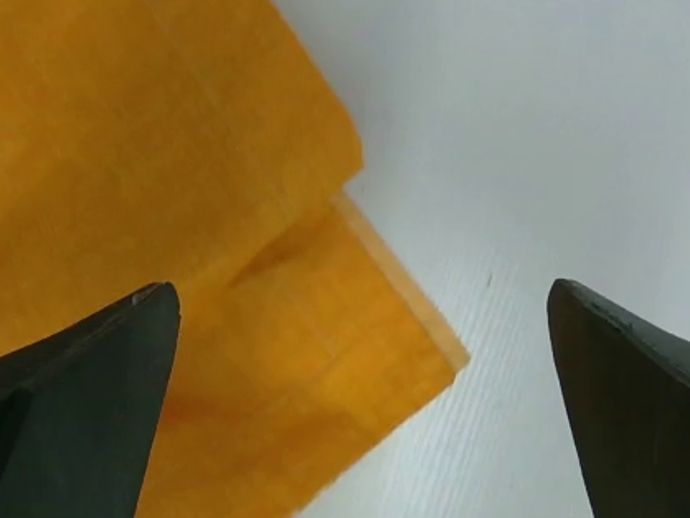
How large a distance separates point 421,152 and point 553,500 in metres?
0.211

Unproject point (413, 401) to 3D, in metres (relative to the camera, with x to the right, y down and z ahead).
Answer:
(0.036, 0.075, 0.348)

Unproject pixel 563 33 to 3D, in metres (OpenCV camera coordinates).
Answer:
(0.122, -0.125, 0.347)

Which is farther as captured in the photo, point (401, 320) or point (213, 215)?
point (401, 320)

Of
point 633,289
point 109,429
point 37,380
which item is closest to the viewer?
point 37,380

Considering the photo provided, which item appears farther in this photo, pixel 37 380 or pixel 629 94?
pixel 629 94

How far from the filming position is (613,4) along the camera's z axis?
1.155 ft

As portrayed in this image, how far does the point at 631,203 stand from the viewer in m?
0.363

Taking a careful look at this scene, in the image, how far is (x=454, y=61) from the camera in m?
0.336

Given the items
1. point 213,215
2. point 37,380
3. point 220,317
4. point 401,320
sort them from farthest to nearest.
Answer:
point 401,320, point 220,317, point 213,215, point 37,380

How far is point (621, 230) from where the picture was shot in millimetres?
363

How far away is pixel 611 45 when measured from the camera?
35.4 cm

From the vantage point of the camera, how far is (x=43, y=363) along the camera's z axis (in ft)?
0.318

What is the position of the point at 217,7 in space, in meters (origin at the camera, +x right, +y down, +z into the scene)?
(-0.060, -0.118, 0.295)

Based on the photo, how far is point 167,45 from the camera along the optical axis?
289mm

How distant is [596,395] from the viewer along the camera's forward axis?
0.390ft

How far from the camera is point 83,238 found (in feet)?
0.941

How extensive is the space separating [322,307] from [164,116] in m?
0.121

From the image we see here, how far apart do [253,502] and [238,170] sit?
0.504 ft

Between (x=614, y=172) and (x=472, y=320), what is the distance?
0.386 ft

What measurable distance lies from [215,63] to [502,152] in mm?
158

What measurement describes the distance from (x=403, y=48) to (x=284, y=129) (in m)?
0.081

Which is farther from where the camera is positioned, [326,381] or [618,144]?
[618,144]
